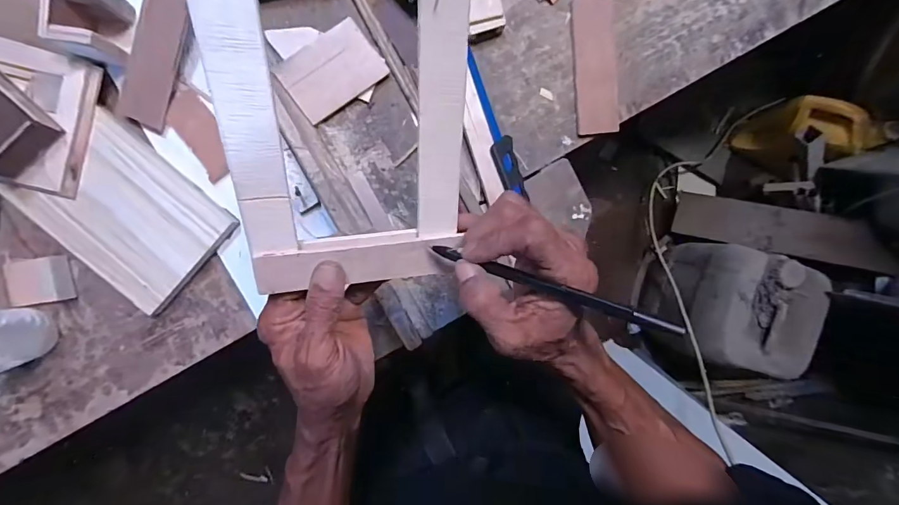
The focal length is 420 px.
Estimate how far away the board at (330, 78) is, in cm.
47.3
